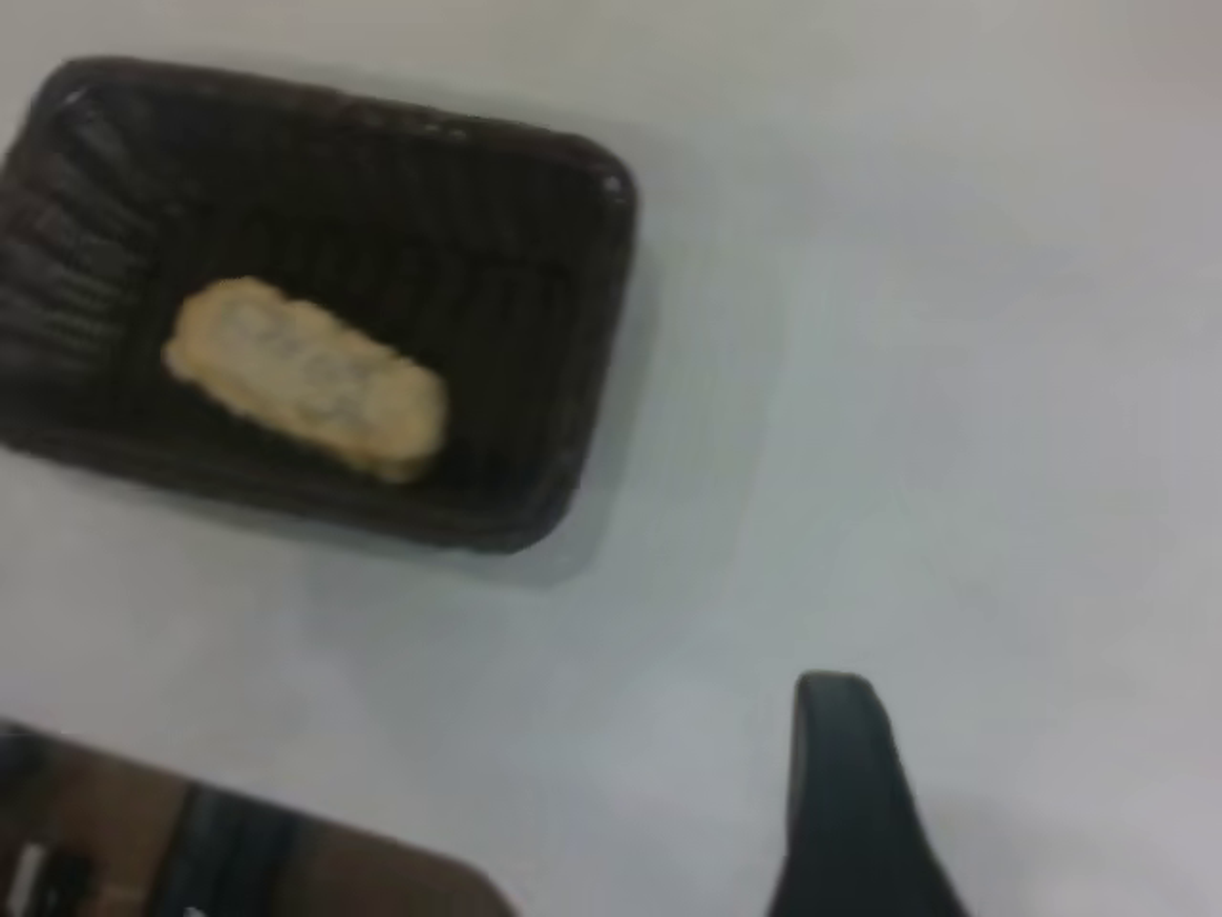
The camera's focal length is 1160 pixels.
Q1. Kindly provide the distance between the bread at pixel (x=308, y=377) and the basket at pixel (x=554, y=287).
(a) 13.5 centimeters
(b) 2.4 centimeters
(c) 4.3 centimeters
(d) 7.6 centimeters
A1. (a)

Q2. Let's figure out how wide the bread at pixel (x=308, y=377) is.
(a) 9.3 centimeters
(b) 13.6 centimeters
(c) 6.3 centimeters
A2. (c)

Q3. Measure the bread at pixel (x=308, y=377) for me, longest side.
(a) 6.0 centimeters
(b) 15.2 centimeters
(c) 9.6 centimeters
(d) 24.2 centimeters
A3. (b)

